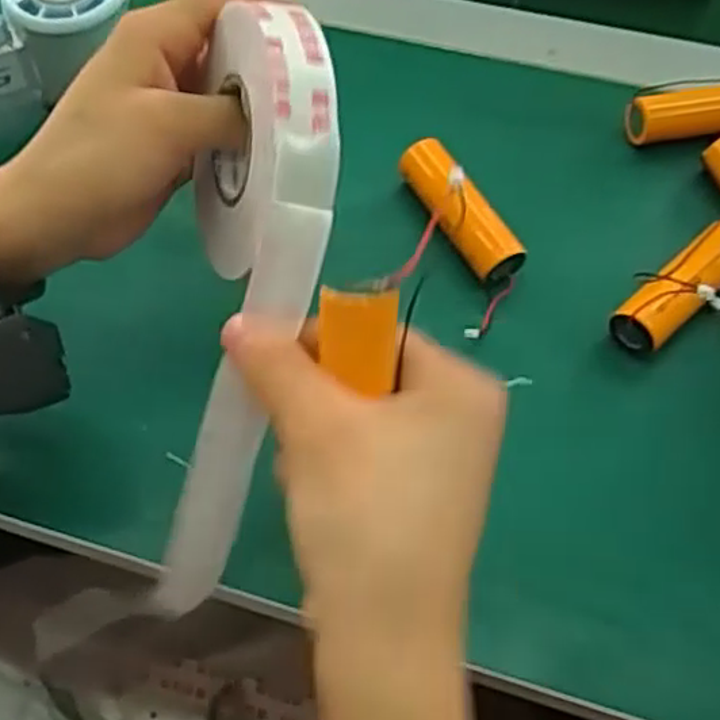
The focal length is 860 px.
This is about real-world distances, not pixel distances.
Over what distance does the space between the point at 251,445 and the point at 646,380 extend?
0.174 meters

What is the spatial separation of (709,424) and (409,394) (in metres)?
0.170

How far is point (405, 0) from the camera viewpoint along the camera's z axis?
47.5 centimetres

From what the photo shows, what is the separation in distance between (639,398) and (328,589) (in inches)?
7.50

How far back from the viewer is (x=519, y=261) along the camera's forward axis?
0.377 m

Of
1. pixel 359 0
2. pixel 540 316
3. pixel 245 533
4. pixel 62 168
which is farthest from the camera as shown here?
pixel 359 0

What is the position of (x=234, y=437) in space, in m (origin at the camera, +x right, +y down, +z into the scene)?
(-0.042, 0.025, 0.278)

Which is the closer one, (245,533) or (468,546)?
(468,546)

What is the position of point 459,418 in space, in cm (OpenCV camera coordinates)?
(2.5, 1.6, 23.5)

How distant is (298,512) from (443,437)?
43mm

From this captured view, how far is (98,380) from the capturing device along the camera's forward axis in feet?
1.167

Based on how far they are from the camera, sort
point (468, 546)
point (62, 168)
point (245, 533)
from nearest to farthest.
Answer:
point (468, 546), point (62, 168), point (245, 533)

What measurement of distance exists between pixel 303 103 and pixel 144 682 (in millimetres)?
336

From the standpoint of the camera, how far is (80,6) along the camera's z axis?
37.3cm

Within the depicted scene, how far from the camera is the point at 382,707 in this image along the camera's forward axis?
0.215 meters

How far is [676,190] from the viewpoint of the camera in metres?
0.418

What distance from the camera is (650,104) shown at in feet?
1.351

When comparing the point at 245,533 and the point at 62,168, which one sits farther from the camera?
the point at 245,533

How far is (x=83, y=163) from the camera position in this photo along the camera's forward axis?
0.268m

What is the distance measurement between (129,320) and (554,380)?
0.182 meters

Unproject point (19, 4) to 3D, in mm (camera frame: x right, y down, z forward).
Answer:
(-155, -160, 373)

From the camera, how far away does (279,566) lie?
1.013 ft
